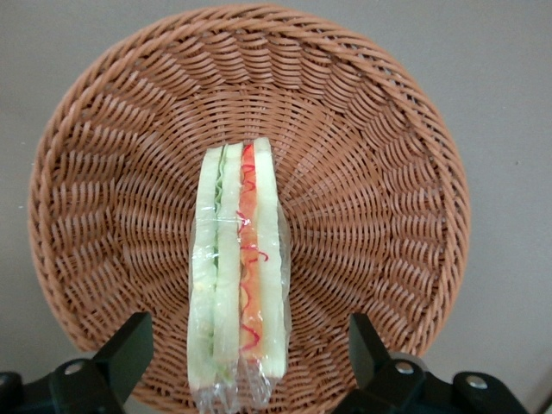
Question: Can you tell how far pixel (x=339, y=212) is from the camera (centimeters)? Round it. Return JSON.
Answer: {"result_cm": 25}

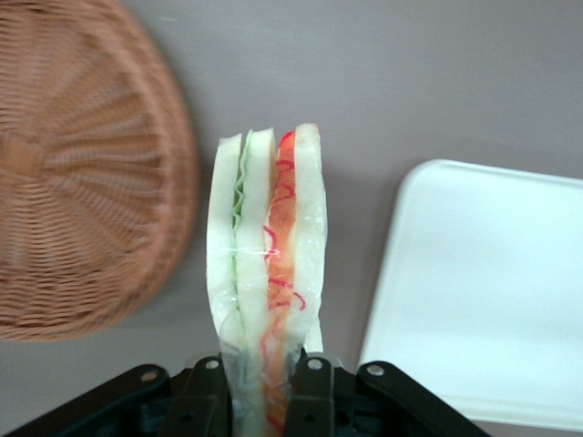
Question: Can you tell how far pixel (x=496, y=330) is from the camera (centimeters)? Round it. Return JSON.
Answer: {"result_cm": 36}

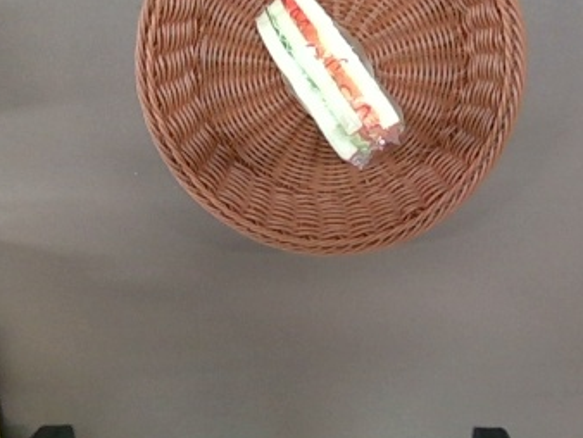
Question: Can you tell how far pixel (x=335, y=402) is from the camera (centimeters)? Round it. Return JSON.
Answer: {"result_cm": 66}

